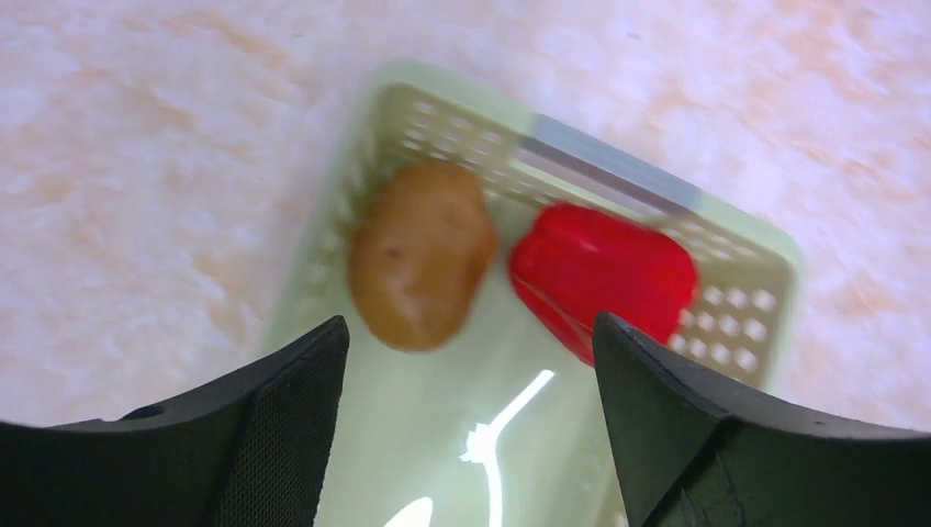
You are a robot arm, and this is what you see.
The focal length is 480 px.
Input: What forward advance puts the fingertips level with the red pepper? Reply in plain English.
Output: Looks like 61 millimetres.
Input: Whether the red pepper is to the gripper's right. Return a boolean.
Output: True
